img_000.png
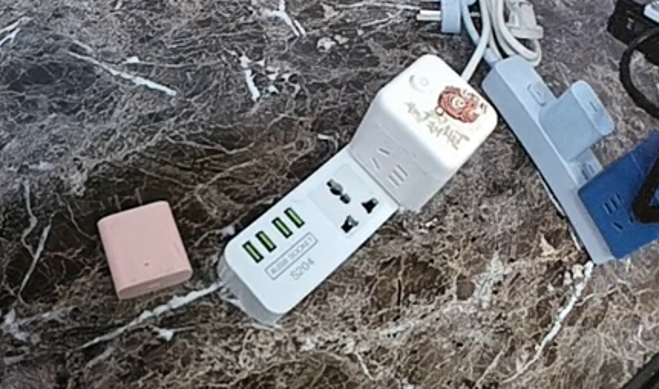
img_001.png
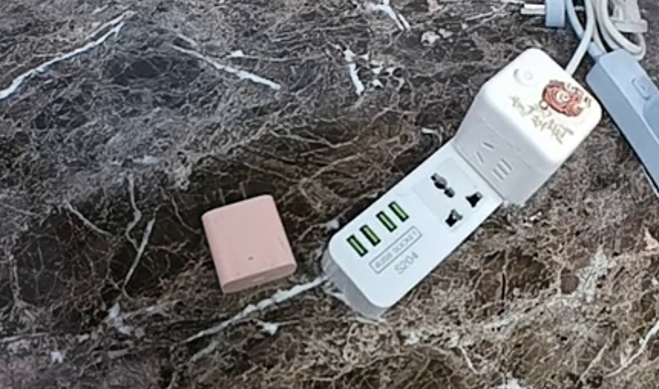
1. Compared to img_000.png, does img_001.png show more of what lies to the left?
yes
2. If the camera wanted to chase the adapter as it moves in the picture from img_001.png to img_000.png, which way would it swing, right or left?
left
